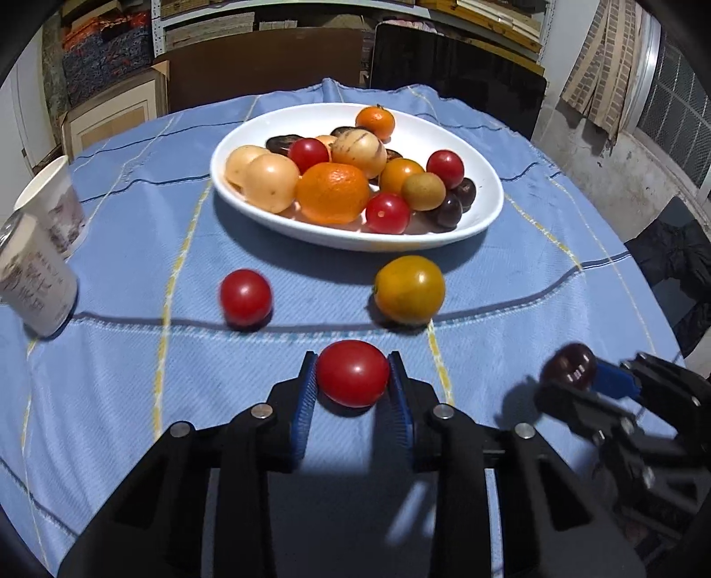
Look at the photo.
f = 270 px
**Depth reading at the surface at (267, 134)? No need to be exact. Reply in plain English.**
About 24 cm.

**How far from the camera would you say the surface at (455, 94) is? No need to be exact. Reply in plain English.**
I'd say 93 cm.

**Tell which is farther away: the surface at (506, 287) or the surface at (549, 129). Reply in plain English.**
The surface at (549, 129) is further.

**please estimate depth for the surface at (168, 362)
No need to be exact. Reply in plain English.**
The depth is 12 cm.

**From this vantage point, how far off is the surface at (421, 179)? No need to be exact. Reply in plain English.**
Approximately 16 cm.

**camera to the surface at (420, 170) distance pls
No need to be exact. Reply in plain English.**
18 cm, roughly.

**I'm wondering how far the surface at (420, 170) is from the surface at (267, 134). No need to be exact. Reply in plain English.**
I'd say 17 cm.

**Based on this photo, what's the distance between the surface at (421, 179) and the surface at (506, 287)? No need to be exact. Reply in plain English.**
~10 cm

